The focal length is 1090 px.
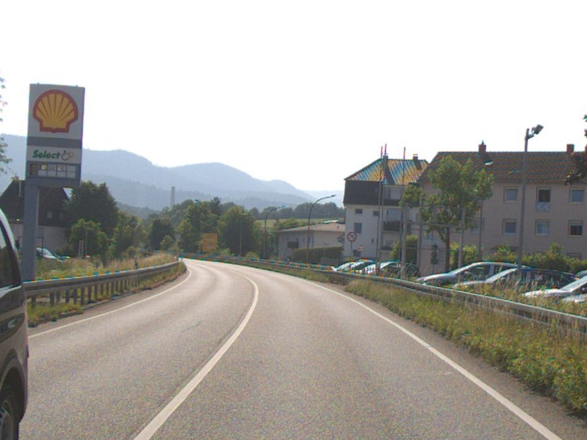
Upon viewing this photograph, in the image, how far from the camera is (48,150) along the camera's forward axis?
38.8 m

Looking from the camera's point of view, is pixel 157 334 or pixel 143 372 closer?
pixel 143 372

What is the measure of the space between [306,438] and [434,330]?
560 inches

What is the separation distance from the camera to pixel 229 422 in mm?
10129

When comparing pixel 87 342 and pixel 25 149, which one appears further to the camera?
pixel 25 149

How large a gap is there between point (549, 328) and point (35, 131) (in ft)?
91.7

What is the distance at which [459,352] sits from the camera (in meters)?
17.9

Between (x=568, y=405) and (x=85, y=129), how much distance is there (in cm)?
3019

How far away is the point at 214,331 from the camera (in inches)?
889

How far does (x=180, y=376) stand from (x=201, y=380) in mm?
449

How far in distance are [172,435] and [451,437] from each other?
2410 millimetres

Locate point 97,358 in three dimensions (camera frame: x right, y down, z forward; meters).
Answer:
(-2.93, 1.99, 16.46)

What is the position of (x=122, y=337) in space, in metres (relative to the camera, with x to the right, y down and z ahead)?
(-3.20, 2.12, 20.62)

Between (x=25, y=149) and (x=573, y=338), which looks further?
(x=25, y=149)

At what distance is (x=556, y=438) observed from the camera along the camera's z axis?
9361mm

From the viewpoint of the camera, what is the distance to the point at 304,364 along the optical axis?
1556 cm

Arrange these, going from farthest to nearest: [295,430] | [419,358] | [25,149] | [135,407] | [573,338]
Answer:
[25,149]
[419,358]
[573,338]
[135,407]
[295,430]

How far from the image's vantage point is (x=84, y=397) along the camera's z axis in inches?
467

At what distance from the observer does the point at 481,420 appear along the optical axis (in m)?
10.5

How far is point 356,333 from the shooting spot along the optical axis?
72.2ft

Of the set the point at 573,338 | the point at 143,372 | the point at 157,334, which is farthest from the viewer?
the point at 157,334

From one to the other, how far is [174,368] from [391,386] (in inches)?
134

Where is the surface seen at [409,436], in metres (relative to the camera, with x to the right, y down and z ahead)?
(1.02, 1.81, 9.50)
